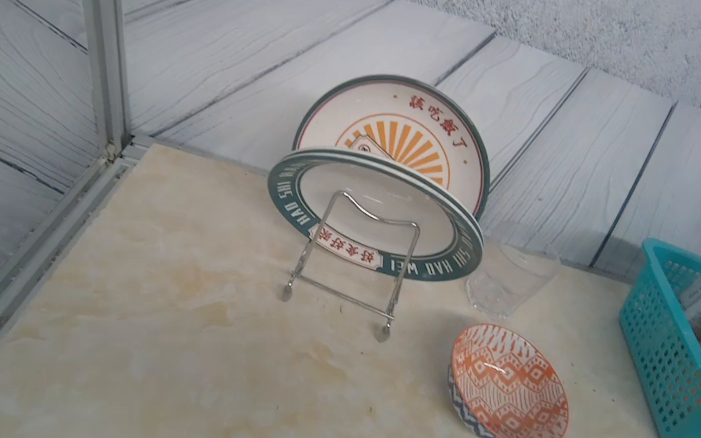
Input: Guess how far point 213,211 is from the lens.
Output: 49.0 centimetres
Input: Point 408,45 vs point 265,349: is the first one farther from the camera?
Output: yes
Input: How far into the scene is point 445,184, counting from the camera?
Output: 42.3 centimetres
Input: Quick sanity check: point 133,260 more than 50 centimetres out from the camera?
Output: no
